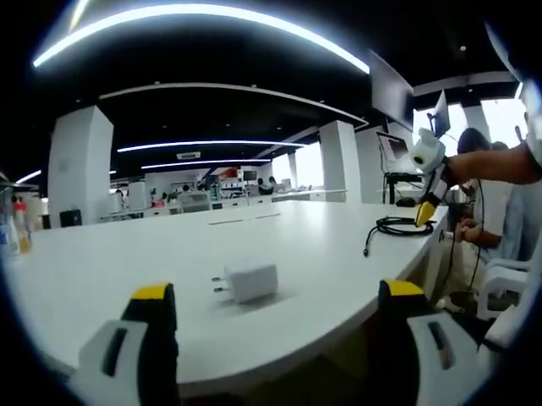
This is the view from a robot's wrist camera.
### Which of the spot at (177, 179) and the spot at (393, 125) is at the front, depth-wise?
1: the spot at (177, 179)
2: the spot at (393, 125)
2: the spot at (393, 125)

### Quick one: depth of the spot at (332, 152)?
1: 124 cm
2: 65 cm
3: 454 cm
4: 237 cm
3: 454 cm

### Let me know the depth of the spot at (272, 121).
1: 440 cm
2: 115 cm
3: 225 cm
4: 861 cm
1: 440 cm

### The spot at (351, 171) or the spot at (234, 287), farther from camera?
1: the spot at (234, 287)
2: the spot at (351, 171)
2: the spot at (351, 171)

